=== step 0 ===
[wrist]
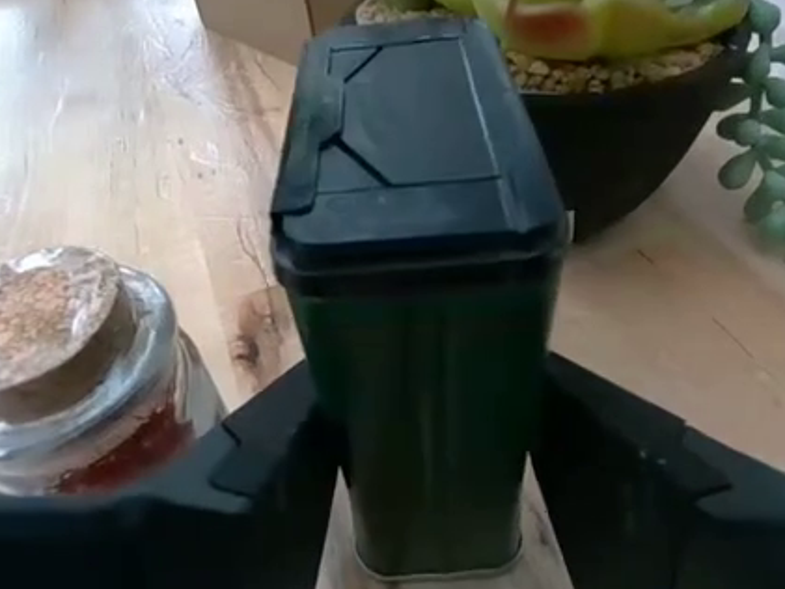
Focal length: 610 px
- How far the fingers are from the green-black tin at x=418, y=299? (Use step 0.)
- 4.6cm
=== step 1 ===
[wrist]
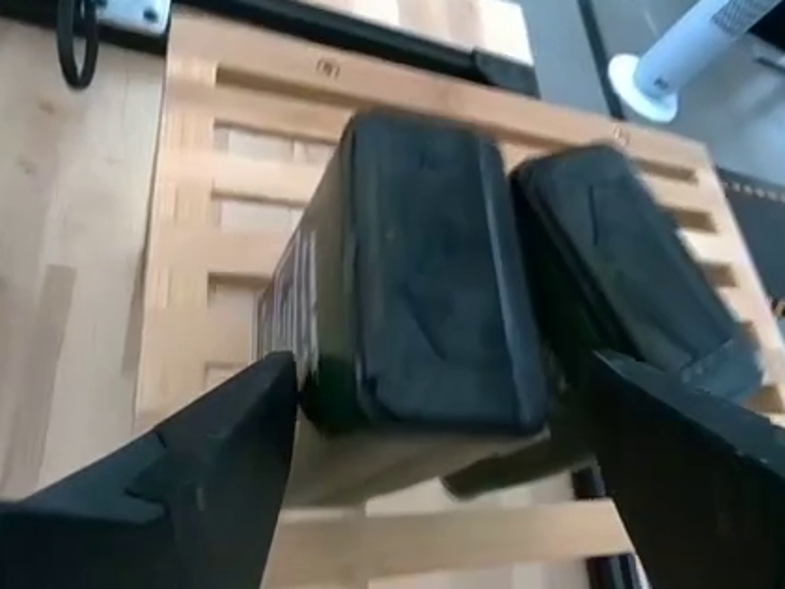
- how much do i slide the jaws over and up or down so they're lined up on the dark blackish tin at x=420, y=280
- left by 0.4cm, then up by 2.2cm
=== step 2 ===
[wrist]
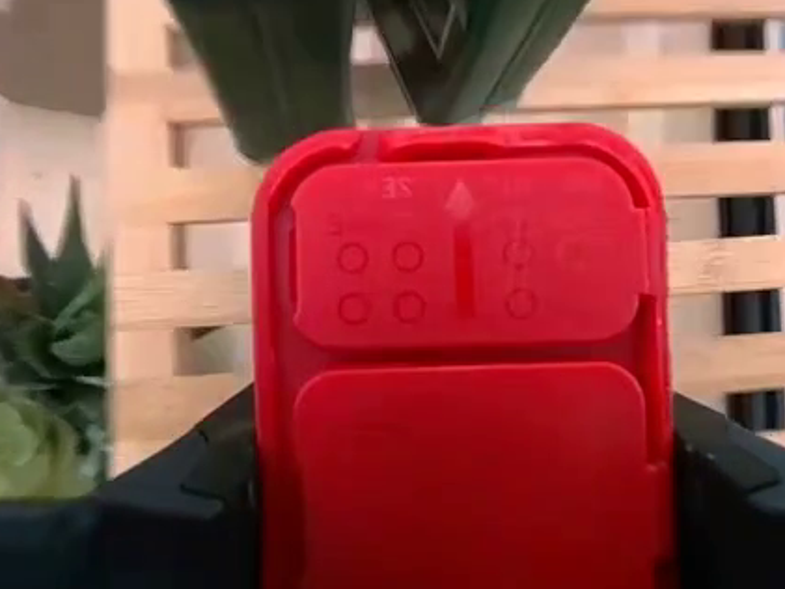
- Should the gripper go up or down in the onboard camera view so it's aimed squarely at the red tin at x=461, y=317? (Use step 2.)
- up
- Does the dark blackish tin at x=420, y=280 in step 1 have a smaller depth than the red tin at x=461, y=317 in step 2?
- nope
